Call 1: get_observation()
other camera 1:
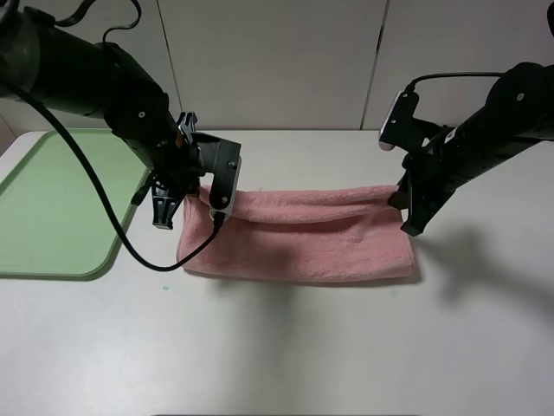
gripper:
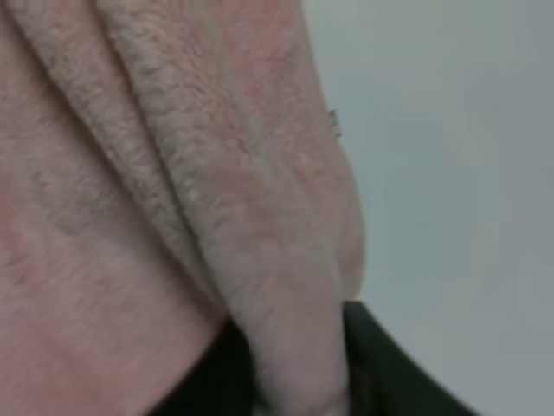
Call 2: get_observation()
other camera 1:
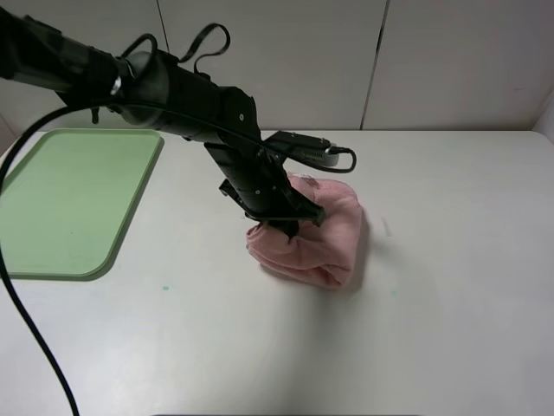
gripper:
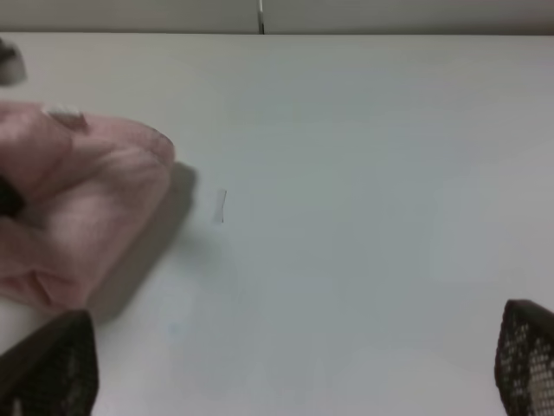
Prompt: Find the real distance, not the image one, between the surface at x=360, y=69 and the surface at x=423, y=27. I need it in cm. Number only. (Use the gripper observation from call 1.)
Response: 3.7

